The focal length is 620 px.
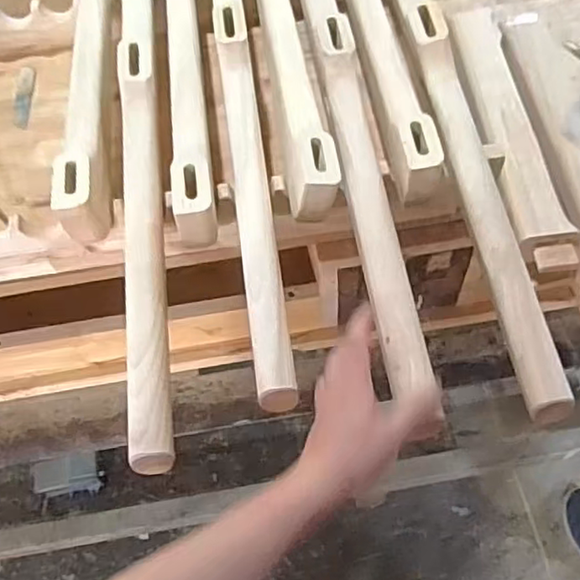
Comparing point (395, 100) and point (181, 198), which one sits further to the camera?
point (395, 100)

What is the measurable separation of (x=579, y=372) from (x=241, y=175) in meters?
1.236

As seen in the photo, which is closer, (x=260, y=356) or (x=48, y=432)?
(x=260, y=356)

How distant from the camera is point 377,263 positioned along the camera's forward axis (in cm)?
51.5

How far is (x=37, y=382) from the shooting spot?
0.765m

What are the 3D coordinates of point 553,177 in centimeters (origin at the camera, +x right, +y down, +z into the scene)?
(27.3, -11.3, 65.7)

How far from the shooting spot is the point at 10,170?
704 millimetres

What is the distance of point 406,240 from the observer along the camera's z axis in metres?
0.658

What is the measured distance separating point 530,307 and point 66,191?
0.393 meters

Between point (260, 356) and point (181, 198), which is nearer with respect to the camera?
point (260, 356)

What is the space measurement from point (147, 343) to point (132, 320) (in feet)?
0.082

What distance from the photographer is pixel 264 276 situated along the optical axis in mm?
516

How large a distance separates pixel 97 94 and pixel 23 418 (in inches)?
14.90

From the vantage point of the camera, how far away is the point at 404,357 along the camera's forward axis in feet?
1.531

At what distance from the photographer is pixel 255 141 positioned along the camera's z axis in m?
0.597

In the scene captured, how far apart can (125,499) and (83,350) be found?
84.0 cm

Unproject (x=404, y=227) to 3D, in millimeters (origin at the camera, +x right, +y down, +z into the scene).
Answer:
(119, -63, 657)

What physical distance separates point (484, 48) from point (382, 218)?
352 millimetres

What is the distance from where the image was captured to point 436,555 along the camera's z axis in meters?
1.293

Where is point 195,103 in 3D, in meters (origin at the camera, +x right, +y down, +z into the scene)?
(-0.089, -0.173, 0.624)

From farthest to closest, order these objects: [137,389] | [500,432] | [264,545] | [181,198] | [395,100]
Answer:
1. [500,432]
2. [395,100]
3. [181,198]
4. [137,389]
5. [264,545]

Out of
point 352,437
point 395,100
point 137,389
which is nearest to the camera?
point 352,437

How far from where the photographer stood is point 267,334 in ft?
1.591
